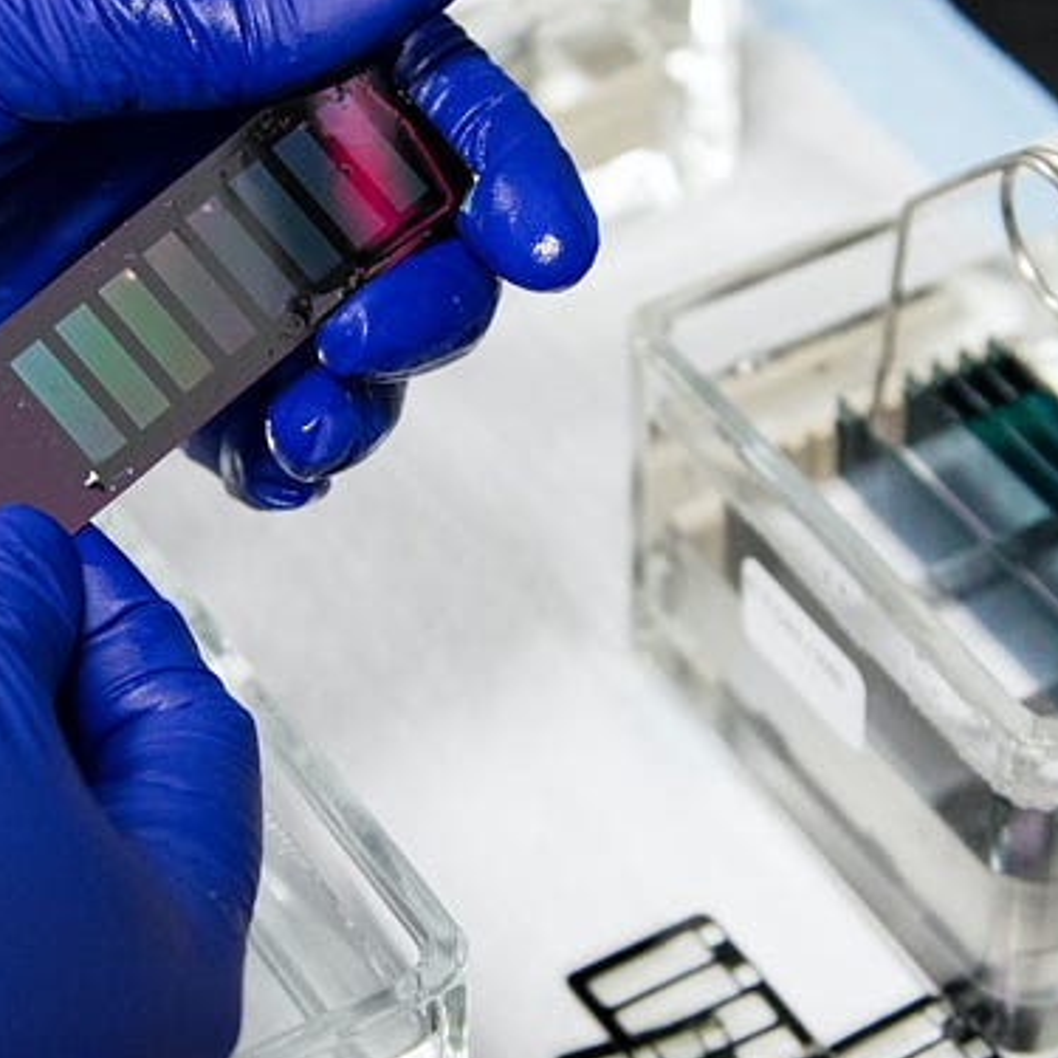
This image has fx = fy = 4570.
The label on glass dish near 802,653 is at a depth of 68.2 cm.
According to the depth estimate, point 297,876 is 64.8 cm from the camera.
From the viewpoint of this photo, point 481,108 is 65.8 cm away.
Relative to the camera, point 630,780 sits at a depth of 71.2 cm.
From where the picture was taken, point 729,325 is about 71.2 cm away.
